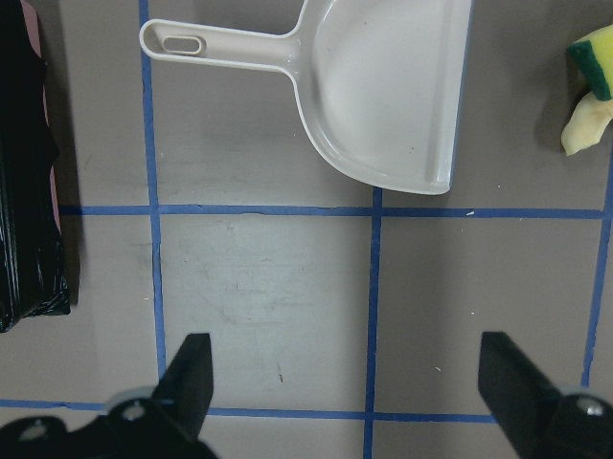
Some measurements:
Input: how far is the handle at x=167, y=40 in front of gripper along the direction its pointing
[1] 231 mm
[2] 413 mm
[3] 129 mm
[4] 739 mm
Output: [1] 231 mm
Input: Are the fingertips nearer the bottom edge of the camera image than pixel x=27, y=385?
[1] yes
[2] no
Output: [2] no
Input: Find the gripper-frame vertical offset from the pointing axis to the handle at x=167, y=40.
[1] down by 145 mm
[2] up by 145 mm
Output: [2] up by 145 mm
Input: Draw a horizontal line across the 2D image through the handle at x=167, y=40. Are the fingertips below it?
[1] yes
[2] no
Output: [1] yes
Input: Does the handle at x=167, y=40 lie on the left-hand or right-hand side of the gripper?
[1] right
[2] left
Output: [2] left
